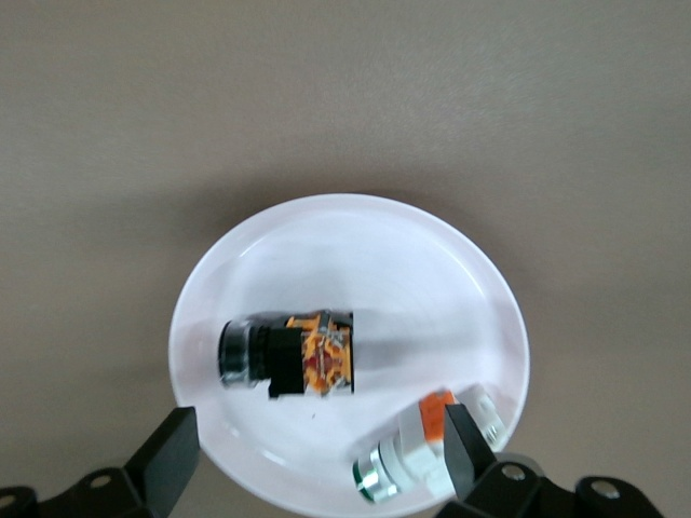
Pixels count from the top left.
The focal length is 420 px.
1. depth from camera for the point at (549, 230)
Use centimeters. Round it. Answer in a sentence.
The z-distance from the camera to the point at (549, 230) is 21cm.
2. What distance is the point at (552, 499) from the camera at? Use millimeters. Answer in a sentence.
The camera is separated from the point at (552, 499) by 100mm.
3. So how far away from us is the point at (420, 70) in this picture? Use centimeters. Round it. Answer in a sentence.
In camera coordinates, the point at (420, 70) has a depth of 19cm.
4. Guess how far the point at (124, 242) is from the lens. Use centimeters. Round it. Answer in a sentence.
The distance between the lens and the point at (124, 242) is 22cm.
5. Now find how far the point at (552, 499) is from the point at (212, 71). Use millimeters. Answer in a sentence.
distance from the point at (212, 71) to the point at (552, 499) is roughly 213mm
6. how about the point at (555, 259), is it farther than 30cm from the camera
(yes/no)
No.
